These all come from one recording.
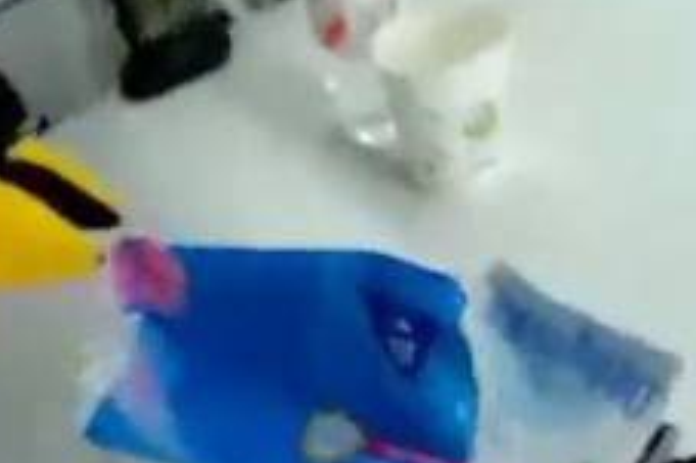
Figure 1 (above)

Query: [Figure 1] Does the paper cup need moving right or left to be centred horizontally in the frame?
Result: left
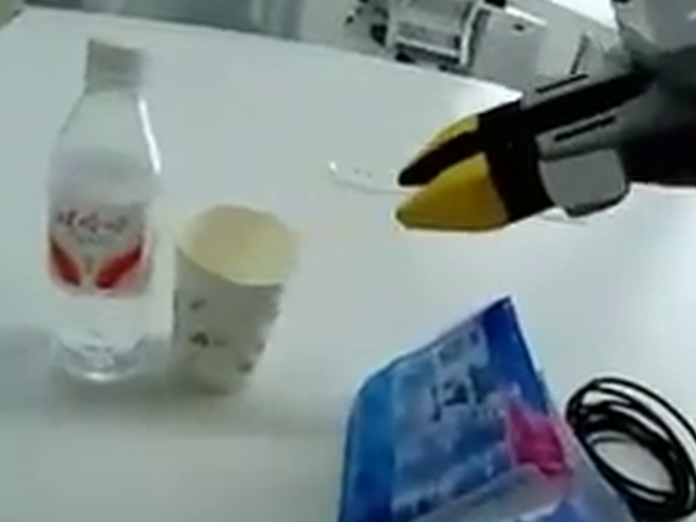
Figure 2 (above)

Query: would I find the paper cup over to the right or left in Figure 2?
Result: left
